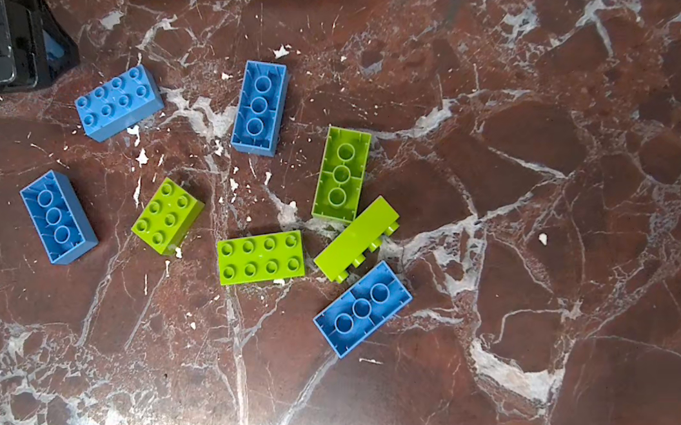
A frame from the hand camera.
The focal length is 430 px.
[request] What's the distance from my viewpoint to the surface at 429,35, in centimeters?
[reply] I'd estimate 35.9 cm.
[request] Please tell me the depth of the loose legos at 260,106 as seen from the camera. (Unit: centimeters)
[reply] That's 33.8 cm.
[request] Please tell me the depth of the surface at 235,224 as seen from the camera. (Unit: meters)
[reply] Approximately 0.341 m.
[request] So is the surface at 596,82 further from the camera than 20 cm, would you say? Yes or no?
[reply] Yes.
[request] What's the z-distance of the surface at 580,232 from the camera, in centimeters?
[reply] Around 33.7 cm.
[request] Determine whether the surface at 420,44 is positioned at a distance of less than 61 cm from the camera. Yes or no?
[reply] Yes.
